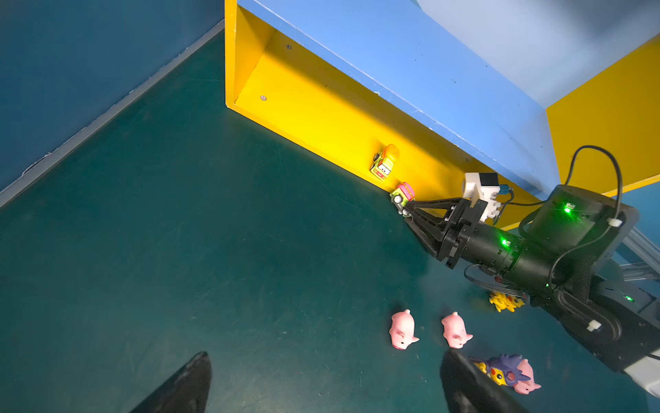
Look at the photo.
Which way should the small yellow toy at (505, 302) be pushed to move it toward the middle of the photo, right or left?
Answer: left
In a list sorted by increasing x-coordinate, would an object exactly at the image centre come before or after the small yellow toy at (505, 302)?
Answer: before
